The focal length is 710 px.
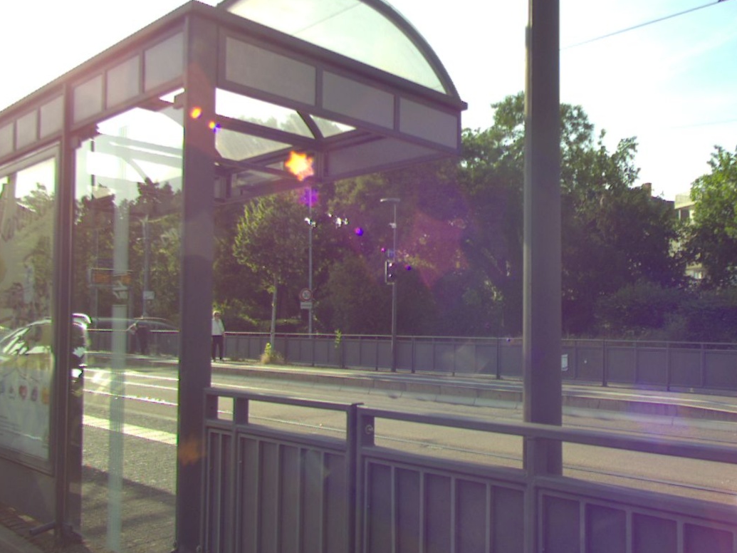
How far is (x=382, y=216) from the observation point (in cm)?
2903

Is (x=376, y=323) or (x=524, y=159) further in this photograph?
(x=376, y=323)

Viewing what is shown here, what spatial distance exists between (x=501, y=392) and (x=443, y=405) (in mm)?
1251

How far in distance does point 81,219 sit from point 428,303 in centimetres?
2975

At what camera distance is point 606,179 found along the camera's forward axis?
126 feet

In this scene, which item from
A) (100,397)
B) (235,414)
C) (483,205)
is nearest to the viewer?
(235,414)

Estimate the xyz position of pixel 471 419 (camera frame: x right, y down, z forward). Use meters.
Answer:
(1.71, 2.30, 11.56)

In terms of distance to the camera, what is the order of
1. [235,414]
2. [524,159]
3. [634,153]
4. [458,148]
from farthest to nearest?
[634,153], [235,414], [458,148], [524,159]

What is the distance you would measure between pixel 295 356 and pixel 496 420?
38.9 feet

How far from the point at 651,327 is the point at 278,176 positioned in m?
23.1

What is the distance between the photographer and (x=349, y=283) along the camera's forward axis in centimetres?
3221

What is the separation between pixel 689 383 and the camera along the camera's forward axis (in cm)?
1304

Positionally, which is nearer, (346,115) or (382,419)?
(346,115)

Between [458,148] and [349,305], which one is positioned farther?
[349,305]

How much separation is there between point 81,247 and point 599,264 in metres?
28.6

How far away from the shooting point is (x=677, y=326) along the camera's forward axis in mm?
22867

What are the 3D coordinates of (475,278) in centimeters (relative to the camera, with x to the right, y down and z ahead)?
(484, 9, 3160)

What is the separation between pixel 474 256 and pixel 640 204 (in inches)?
349

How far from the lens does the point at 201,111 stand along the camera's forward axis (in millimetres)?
3202

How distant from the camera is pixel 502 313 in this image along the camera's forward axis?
109 ft

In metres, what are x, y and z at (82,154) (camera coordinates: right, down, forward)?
(-1.57, -0.65, 4.21)

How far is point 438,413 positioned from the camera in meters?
12.4

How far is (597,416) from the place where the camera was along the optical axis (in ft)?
37.1
